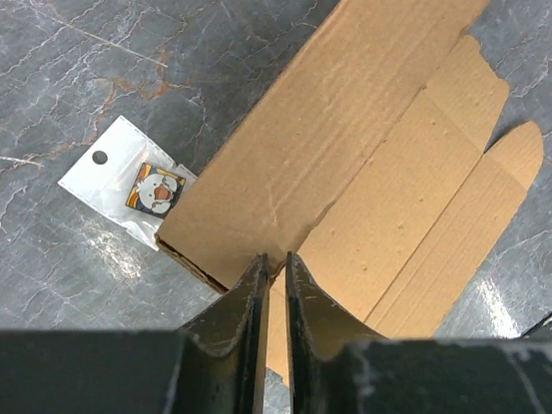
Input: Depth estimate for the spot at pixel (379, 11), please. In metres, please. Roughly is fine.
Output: around 0.16 metres
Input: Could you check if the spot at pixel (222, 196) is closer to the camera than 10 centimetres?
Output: no
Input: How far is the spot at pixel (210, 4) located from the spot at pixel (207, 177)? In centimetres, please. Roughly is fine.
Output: around 14 centimetres
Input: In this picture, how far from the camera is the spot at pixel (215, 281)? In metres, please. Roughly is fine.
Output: around 0.15 metres
